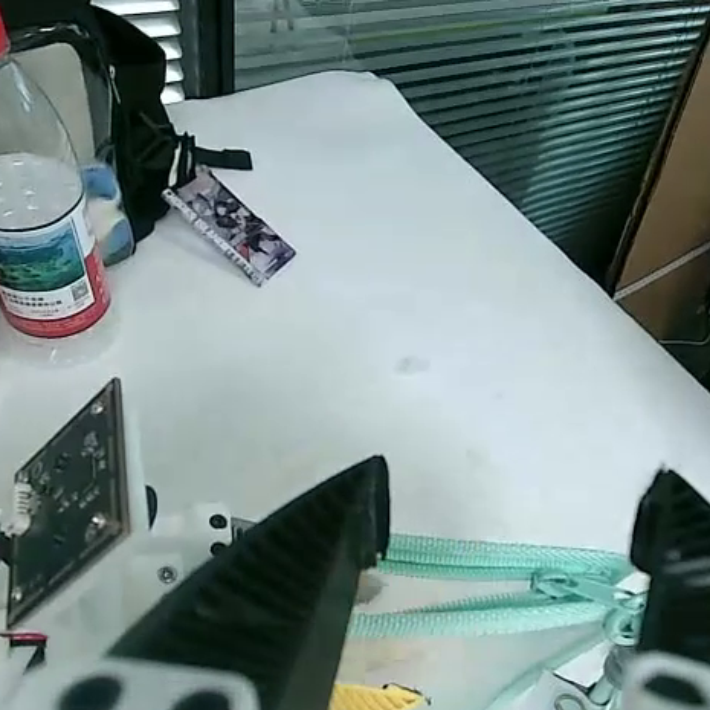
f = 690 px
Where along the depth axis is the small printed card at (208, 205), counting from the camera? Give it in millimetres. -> 553
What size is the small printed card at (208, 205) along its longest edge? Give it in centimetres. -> 9.6
